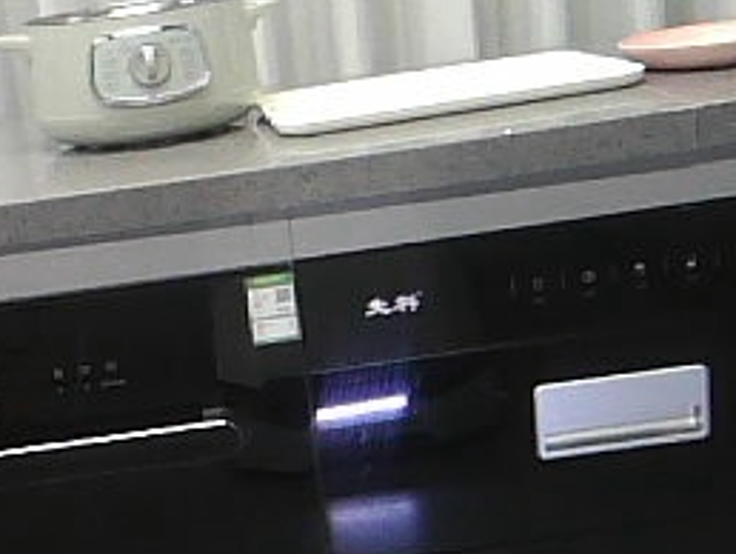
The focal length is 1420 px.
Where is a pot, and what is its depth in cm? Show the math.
Location: (132, 69)
Edges: (32, 84), (256, 56)
Span in pixels = √((256 − 32)² + (84 − 56)²) = 226 px
Actual span ≈ 23.1 cm
Depth = focal length × actual span ÷ span in pixels = 1420 × 23.1 ÷ 226 = 145.1 cm
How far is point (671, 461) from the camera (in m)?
1.355
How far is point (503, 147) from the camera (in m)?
1.236
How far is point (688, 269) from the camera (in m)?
1.295
